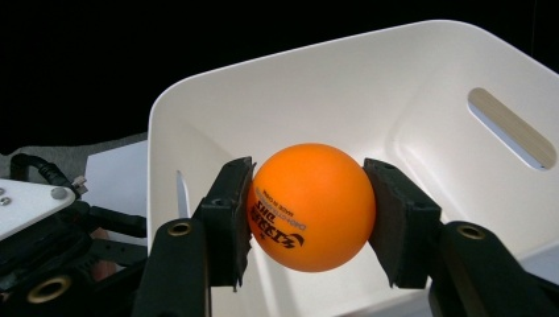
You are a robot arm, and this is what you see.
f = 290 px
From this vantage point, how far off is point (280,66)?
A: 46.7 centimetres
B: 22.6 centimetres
B
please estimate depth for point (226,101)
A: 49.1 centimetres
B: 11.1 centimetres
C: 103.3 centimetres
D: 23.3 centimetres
D
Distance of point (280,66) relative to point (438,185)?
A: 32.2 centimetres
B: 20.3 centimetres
B
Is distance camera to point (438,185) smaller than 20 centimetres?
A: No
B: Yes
A
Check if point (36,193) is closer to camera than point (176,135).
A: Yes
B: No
A
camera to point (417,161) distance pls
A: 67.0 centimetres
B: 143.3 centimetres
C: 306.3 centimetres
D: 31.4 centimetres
D
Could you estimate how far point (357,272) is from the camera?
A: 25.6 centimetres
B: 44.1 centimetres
A
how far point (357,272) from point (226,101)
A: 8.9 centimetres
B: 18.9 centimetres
B
